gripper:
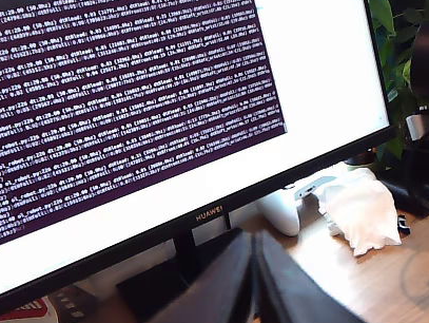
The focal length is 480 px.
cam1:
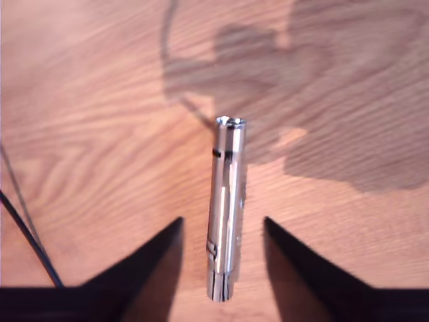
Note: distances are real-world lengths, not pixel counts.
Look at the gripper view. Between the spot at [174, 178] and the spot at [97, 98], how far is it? about 108 millimeters
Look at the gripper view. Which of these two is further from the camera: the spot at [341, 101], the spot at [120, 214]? the spot at [341, 101]
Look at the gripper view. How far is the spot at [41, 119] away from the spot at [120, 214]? about 113 millimeters
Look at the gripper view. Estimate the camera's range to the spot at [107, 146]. about 453 millimeters
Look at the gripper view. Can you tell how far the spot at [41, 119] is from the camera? about 428 millimeters
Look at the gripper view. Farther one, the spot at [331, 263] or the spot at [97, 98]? the spot at [331, 263]
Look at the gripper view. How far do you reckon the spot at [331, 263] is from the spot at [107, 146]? about 303 millimeters
